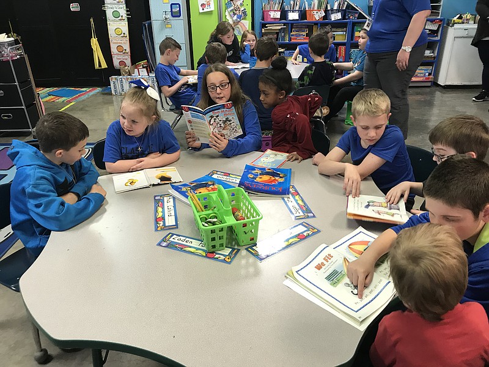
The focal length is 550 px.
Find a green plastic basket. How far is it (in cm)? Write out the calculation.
Location: (226, 217)
Edge pixels: (189, 202), (257, 231)
Apparent span = sqrt((257 - 189)^2 + (231 - 202)^2) = 74 px
Real span ≈ 23.6 cm
Depth = focal length * real span / apparent span = 550 * 23.6 / 74 = 175.4 cm
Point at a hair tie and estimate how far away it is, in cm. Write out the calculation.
Location: (147, 87)
Edge pixels: (131, 80), (159, 98)
Apparent span = sqrt((159 - 131)^2 + (98 - 80)^2) = 33 px
Real span ≈ 14.1 cm
Depth = focal length * real span / apparent span = 550 * 14.1 / 33 = 235.0 cm
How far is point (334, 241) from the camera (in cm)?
175.4
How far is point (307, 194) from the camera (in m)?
2.038
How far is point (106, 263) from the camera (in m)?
1.660
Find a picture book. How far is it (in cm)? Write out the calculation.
Location: (338, 283)
Edge pixels: (308, 256), (384, 306)
Apparent span = sqrt((384 - 308)^2 + (306 - 256)^2) = 91 px
Real span ≈ 26.0 cm
Depth = focal length * real span / apparent span = 550 * 26.0 / 91 = 157.1 cm
